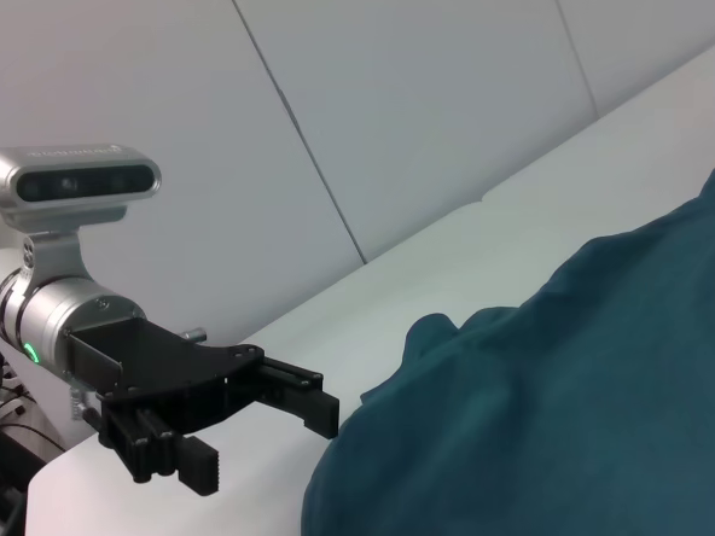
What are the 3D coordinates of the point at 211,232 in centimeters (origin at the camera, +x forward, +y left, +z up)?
(83.9, 16.6, 4.1)

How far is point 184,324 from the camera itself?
0.847m

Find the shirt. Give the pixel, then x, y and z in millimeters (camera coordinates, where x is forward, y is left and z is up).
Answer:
(570,421), at (428, -125, -90)

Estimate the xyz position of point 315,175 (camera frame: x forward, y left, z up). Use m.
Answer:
(0.871, 0.050, 0.110)

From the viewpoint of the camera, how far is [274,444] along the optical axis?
0.598m

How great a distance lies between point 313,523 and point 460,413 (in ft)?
0.378

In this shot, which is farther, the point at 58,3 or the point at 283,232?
the point at 283,232

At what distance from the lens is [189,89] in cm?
80.3

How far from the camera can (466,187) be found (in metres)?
0.942

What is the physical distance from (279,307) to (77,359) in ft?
1.561

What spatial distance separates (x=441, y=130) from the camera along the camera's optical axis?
91.6 centimetres

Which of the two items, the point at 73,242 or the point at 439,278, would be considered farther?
the point at 439,278

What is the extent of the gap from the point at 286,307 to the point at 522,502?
532 millimetres

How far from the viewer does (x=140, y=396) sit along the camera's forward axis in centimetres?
35.6

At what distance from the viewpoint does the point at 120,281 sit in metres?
0.814

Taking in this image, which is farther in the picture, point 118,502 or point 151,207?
point 151,207

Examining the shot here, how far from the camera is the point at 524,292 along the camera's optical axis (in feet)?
2.056

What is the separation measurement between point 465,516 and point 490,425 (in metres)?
0.071
